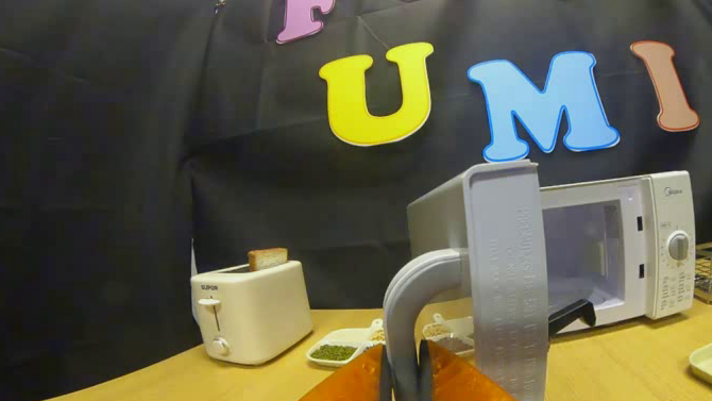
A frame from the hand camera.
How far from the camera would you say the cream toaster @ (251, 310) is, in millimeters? About 471 mm
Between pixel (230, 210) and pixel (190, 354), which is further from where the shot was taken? Pixel (230, 210)
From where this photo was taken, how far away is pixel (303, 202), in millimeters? About 872 mm
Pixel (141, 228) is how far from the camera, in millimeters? About 792 mm
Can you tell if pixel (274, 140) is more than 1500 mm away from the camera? No
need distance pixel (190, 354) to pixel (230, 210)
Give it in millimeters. About 511 mm
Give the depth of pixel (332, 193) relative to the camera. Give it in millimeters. About 849 mm
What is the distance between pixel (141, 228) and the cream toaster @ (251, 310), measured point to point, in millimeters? About 532 mm
